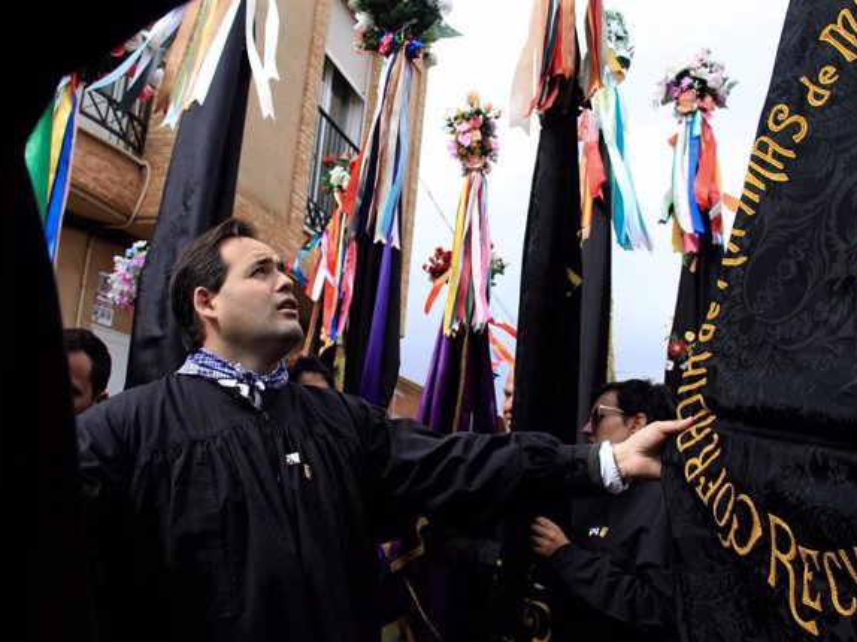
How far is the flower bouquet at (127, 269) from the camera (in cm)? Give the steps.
Edges: (139, 240), (121, 307)
Actual size ≈ 37.5 cm
Apparent size = sqrt((139 - 121)^2 + (307 - 240)^2) = 69 px
Focal length ≈ 810 px
Distance = focal length * actual size / apparent size = 810 * 37.5 / 69 = 440.2 cm
